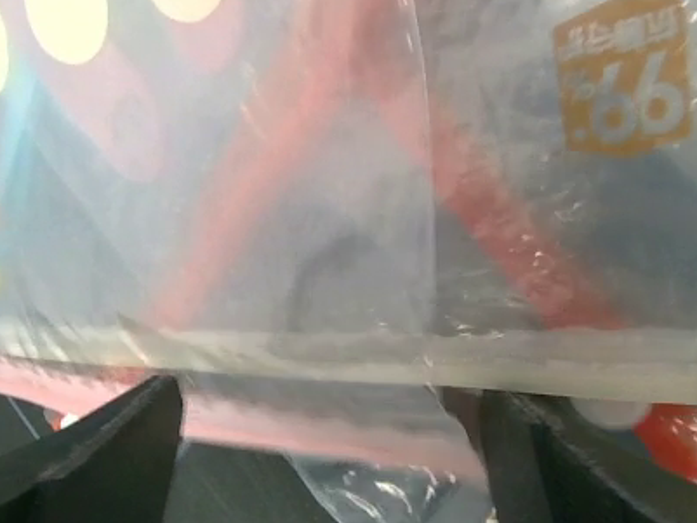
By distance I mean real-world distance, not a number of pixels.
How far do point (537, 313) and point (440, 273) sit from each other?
21 millimetres

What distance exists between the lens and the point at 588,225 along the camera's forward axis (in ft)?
0.387

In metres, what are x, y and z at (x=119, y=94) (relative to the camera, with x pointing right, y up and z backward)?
(-0.058, 0.042, -0.173)

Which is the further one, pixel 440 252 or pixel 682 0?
pixel 440 252

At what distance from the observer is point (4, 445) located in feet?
0.934

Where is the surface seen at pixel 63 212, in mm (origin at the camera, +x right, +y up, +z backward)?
(-84, 14, -200)

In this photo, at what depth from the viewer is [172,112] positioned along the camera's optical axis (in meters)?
0.164

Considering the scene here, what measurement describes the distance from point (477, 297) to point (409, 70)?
0.149 ft

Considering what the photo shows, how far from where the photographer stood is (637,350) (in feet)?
0.395

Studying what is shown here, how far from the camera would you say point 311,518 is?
19.1 cm

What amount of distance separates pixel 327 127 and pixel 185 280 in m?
0.063

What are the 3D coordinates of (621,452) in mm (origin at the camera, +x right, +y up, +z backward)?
(43, -30, -105)

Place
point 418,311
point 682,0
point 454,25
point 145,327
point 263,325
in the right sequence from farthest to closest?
point 145,327, point 263,325, point 418,311, point 454,25, point 682,0

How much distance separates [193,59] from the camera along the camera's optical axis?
15.6 cm

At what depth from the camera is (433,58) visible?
0.125 m

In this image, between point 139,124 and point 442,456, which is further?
point 139,124

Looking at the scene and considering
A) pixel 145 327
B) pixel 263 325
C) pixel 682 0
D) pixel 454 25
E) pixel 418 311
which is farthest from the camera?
pixel 145 327

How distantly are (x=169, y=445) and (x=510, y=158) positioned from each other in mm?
85

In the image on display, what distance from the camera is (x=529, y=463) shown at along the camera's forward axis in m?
0.108

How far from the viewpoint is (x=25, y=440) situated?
27.3cm

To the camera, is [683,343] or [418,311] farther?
[418,311]

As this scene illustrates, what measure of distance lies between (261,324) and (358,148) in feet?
0.175
